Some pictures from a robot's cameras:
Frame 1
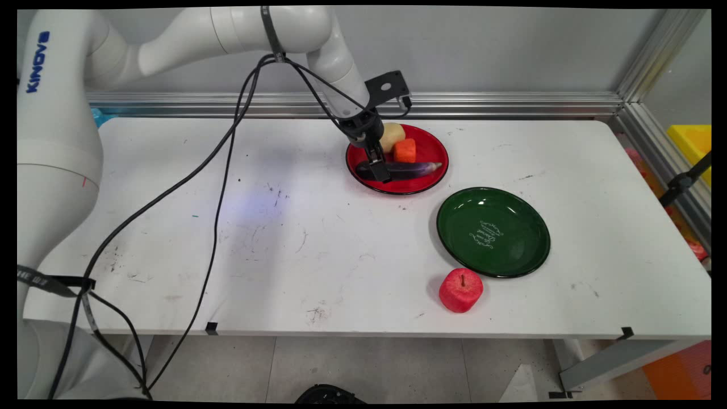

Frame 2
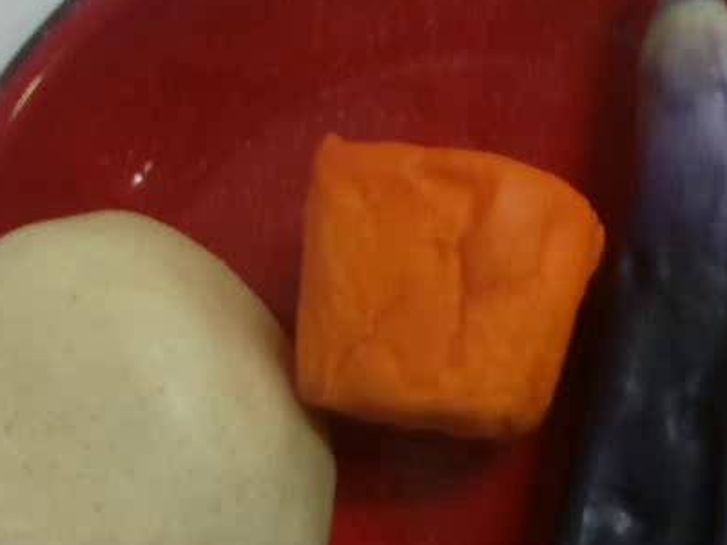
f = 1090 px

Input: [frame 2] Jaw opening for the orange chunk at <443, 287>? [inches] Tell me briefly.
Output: Looks like 2.0 inches.
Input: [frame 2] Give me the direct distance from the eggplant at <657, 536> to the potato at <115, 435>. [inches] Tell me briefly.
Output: Somewhere around 4.0 inches.
